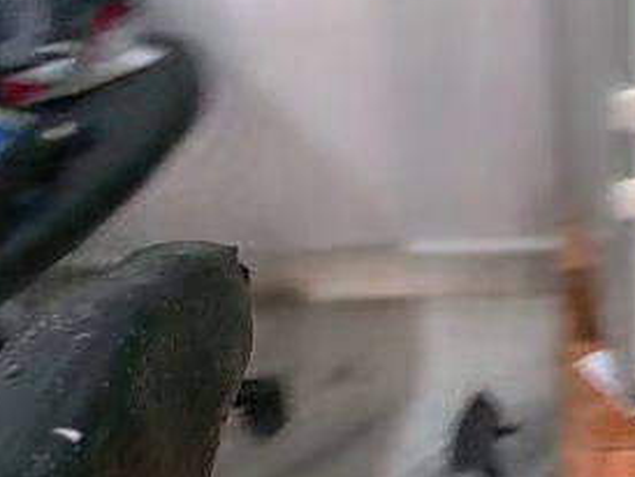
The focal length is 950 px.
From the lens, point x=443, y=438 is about 114.5 cm away.
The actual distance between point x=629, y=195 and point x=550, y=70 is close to 43.3 cm.
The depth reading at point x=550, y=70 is 112.7 cm.
